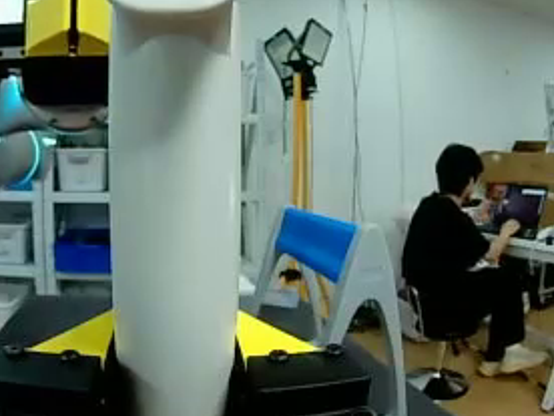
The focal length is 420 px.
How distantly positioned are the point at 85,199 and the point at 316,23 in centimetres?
150.3

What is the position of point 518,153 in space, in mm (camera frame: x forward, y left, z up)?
(3201, -2113, 383)

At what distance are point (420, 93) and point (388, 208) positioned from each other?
940mm

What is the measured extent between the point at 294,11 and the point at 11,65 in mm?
2948

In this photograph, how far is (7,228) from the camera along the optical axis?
76.72 inches

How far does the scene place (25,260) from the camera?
6.675 ft

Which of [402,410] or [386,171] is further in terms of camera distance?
[386,171]

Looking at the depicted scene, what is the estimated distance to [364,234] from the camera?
435mm

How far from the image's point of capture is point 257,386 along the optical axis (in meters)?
0.07

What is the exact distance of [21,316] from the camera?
2.583ft

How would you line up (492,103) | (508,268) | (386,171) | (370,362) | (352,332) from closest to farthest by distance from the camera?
(370,362) → (508,268) → (352,332) → (386,171) → (492,103)

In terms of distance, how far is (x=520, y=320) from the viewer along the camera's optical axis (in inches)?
75.04

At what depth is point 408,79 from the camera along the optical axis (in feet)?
10.29

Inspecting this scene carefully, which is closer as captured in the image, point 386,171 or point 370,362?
point 370,362

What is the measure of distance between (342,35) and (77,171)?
2.09m

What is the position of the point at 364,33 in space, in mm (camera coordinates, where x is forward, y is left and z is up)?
(2988, -712, 1283)

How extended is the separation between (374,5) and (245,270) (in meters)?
2.24

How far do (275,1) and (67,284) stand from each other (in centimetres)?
236.8

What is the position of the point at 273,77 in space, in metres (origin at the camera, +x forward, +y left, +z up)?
(2.752, 0.003, 0.866)

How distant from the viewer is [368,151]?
9.999ft

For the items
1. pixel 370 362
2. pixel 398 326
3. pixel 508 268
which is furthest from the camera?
pixel 508 268

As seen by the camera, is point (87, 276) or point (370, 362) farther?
point (87, 276)

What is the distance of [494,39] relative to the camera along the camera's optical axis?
11.224 ft
